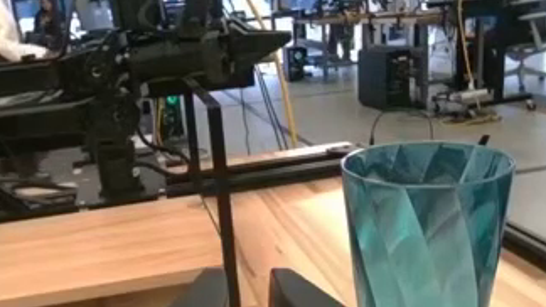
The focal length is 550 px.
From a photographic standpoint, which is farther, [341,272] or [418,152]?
[341,272]

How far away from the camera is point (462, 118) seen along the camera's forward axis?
15.663ft

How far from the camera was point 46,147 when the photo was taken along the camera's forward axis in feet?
2.324

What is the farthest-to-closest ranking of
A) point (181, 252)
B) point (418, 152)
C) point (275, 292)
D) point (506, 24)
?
point (506, 24) > point (181, 252) > point (418, 152) > point (275, 292)

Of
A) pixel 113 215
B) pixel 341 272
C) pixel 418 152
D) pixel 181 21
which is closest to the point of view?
pixel 418 152

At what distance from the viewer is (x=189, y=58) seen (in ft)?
2.097

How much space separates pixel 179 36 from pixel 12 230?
0.983ft

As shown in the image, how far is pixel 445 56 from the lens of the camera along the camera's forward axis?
509.8 centimetres

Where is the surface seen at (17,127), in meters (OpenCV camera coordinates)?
(-0.335, -0.035, 0.688)

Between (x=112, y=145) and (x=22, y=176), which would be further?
(x=22, y=176)

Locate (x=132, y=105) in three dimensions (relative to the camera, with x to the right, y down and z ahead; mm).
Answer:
(-180, -61, 688)

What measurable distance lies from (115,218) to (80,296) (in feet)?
0.525

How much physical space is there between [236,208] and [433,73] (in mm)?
4689

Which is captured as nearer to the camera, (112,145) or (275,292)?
(275,292)

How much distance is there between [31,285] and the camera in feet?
1.413

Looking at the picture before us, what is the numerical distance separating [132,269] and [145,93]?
0.291 metres

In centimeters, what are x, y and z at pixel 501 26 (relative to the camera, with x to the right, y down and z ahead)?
(183.1, -102.2, 481.0)

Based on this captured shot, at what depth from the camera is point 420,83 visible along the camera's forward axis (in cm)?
502.0

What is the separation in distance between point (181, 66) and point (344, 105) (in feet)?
15.492

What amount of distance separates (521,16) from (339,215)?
15.375 ft

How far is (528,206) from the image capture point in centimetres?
299.1

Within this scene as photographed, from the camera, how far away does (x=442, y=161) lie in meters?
0.307

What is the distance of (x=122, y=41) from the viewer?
0.670m
